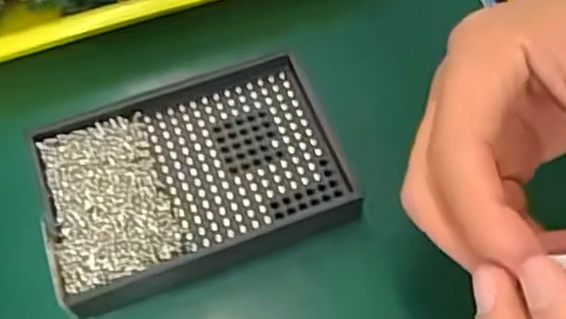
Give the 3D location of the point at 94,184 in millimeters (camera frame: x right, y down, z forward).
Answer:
(-86, 12, 303)

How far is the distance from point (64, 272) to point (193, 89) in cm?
10.4

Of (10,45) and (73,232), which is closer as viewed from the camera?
(73,232)

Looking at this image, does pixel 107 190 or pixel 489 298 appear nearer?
pixel 489 298

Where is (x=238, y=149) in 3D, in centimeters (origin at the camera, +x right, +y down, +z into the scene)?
(-2.1, -0.5, 31.6)

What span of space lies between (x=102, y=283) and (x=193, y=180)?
62 mm

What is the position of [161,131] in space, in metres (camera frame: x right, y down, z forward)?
(-0.059, -0.013, 0.319)

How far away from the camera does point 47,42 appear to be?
330 mm

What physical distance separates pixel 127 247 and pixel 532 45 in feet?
0.610

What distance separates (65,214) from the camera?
0.296 meters

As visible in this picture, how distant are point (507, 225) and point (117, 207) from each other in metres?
0.182

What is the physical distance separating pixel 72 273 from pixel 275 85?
131 millimetres

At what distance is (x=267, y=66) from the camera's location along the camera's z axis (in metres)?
0.330

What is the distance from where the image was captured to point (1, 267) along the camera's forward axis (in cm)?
54.1

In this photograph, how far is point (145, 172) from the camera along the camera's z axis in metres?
0.307

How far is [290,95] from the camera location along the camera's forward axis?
1.084 ft

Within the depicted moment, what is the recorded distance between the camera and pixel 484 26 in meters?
0.200

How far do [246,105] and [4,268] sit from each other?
322mm

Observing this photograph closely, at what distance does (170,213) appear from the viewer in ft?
0.979

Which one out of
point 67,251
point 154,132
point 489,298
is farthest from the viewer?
point 154,132

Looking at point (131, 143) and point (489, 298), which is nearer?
point (489, 298)

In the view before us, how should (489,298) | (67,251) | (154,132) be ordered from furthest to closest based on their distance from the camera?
(154,132) → (67,251) → (489,298)

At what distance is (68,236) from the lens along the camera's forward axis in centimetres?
29.2
